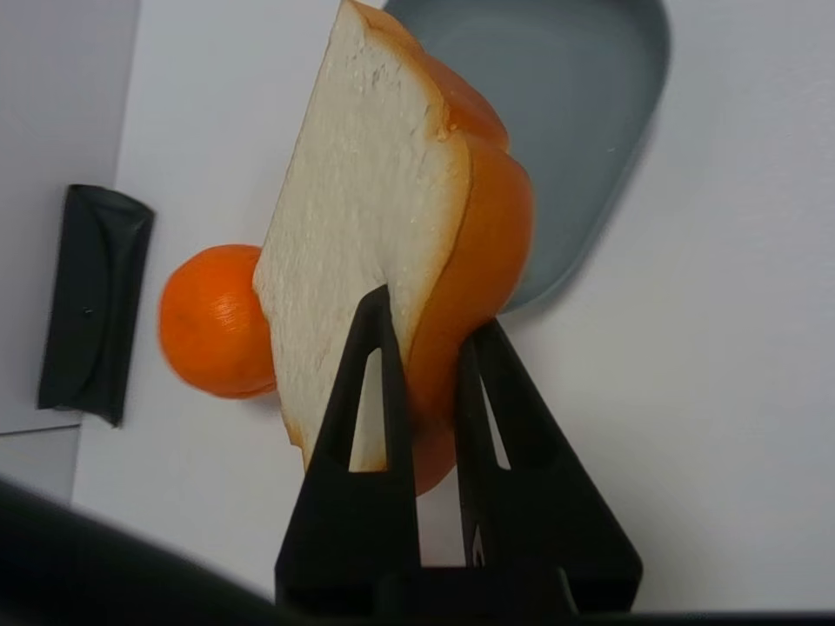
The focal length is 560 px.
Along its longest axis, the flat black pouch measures 0.167 metres.
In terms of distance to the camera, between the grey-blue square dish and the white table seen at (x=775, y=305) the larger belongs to the grey-blue square dish.
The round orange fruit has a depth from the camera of 0.240 metres.
